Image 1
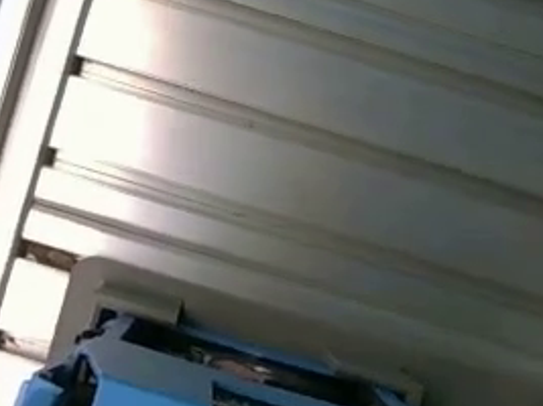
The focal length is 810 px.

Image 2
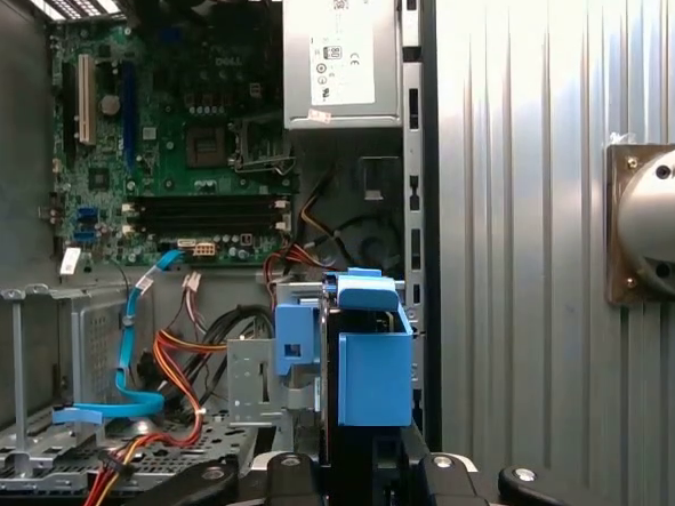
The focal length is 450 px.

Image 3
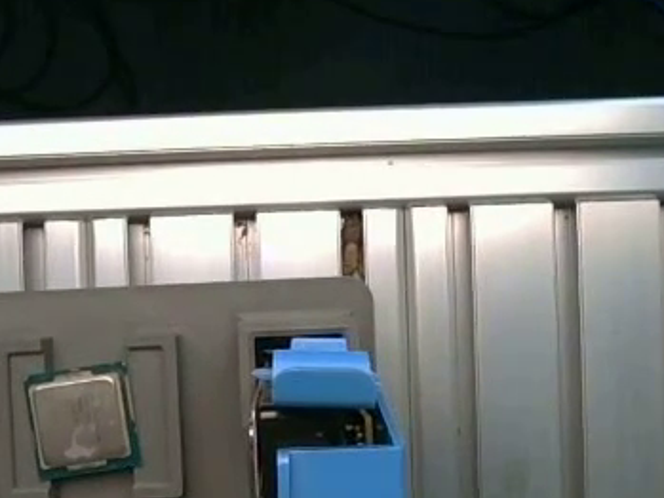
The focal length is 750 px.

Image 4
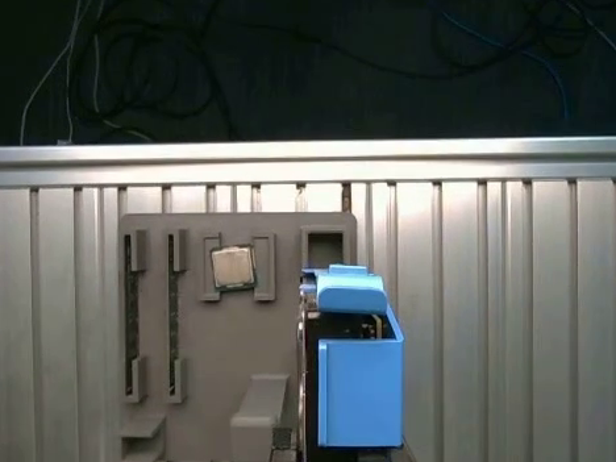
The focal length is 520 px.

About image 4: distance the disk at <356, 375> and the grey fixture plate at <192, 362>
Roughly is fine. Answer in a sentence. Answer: The 3D distance between the disk at <356, 375> and the grey fixture plate at <192, 362> comes to 361 mm.
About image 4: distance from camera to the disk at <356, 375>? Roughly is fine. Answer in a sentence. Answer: The disk at <356, 375> appears at a camera distance of 116 mm.
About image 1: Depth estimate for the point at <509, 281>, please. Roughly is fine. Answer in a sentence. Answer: The estimated depth of the point at <509, 281> from the camera is 344 mm.
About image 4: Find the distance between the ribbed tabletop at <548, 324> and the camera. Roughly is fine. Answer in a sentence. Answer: The camera sees the ribbed tabletop at <548, 324> at a depth of 453 mm.
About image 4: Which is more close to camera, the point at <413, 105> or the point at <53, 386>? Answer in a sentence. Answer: Checking the point at <413, 105> against the point at <53, 386>, the one with less depth is the point at <53, 386>.
